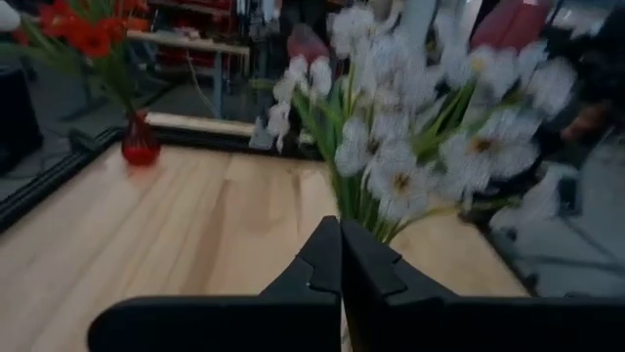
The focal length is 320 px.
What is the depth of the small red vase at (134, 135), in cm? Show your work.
True span ~ 9.4 cm
Endpoints: (127, 117), (147, 164)
Span in pixels = sqrt((147 - 127)**2 + (164 - 117)**2) = 51 px
Distance = focal length * true span / span in pixels = 320 * 9.4 / 51 = 59.0 cm
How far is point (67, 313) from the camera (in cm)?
33.1
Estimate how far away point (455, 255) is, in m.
0.52
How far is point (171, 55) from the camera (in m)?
3.79
